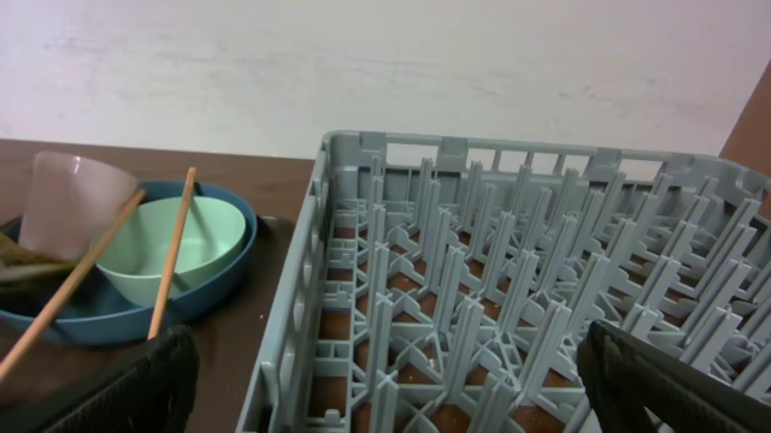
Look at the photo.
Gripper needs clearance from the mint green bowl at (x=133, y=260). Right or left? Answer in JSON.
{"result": "right"}
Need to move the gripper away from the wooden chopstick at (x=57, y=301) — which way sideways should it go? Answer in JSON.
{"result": "right"}
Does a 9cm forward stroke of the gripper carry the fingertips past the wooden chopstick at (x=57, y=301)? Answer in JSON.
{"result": false}
